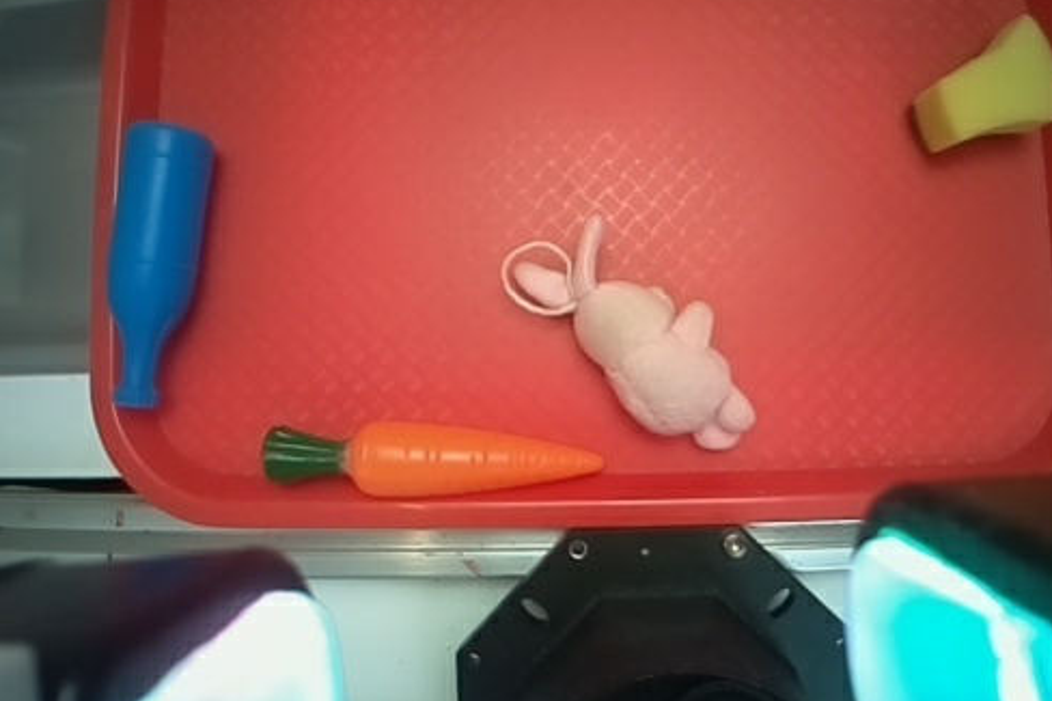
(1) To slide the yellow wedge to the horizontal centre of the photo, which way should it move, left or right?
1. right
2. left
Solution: 2
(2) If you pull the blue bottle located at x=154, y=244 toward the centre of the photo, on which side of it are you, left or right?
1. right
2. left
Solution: 1
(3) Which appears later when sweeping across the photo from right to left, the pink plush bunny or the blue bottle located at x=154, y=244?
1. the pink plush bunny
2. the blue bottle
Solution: 2
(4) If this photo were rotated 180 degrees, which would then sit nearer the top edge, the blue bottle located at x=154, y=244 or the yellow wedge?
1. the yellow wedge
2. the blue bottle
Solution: 2
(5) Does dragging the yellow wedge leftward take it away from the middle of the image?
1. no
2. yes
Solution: 1
